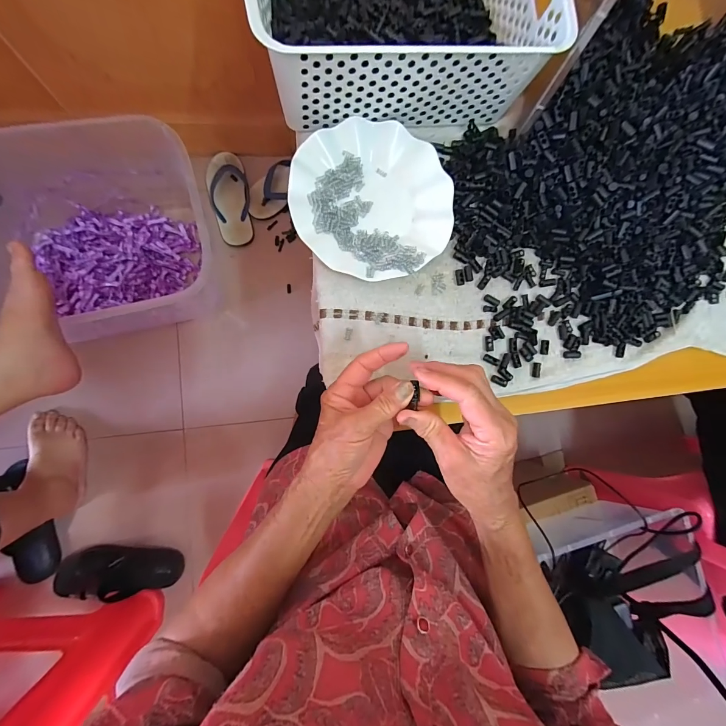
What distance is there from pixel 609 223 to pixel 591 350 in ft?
0.496

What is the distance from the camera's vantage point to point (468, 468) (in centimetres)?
27.8

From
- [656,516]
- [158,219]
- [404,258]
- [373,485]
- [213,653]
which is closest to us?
[213,653]

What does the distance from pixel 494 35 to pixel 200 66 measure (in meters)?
0.561

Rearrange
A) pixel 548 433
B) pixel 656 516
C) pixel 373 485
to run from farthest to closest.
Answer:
pixel 548 433, pixel 656 516, pixel 373 485

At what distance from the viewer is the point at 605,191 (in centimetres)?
39.0

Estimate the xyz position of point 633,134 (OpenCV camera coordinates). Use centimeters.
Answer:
(29.6, -25.0, 37.7)

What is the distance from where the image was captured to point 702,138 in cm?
37.6

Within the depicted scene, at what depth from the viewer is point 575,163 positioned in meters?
0.383

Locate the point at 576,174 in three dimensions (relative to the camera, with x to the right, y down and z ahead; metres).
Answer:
(0.238, -0.210, 0.383)

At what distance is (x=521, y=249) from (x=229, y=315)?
707 millimetres

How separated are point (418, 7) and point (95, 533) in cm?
110.1

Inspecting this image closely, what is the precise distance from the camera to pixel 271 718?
195 millimetres

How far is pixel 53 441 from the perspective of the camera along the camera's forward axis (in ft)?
2.357

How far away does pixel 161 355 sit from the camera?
3.037 ft

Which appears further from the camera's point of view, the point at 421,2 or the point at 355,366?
the point at 421,2

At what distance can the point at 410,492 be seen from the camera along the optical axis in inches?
16.91

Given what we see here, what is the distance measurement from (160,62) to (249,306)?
48.8 centimetres

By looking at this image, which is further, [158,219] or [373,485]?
[158,219]

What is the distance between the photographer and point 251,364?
0.906 m

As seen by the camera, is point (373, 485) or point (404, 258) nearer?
point (404, 258)

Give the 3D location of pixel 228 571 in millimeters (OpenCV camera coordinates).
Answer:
(-119, 185, 304)

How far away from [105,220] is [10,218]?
0.752ft
